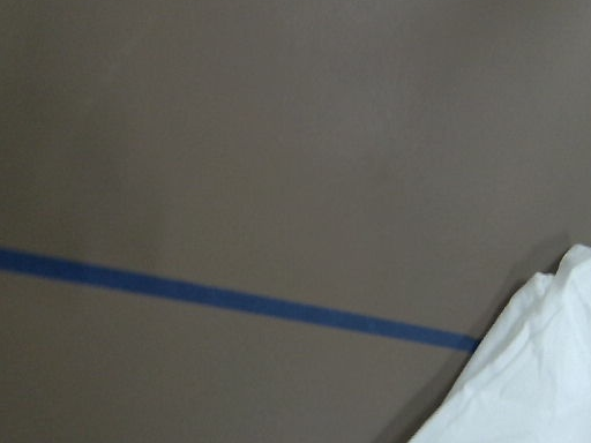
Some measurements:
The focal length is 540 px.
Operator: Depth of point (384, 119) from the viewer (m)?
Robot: 0.309 metres
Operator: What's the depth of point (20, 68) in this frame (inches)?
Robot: 9.6 inches
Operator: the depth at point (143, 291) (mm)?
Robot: 251 millimetres
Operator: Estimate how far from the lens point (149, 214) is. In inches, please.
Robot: 10.1 inches
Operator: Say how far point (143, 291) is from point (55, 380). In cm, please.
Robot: 5.2 centimetres
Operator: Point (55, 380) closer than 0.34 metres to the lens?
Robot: Yes
